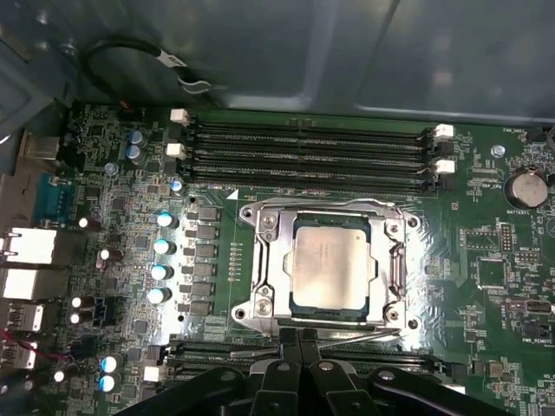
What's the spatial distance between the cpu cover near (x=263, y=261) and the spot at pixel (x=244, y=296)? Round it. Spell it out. two centimetres
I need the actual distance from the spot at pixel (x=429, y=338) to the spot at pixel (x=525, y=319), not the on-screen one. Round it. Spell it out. five centimetres
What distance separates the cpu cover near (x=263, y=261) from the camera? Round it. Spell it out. nineteen centimetres
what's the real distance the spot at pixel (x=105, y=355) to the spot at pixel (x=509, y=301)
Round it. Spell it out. twenty-two centimetres
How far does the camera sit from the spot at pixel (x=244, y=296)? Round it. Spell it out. nineteen centimetres
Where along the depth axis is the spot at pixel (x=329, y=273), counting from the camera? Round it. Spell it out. eighteen centimetres
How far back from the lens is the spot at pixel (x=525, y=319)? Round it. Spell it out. nineteen centimetres
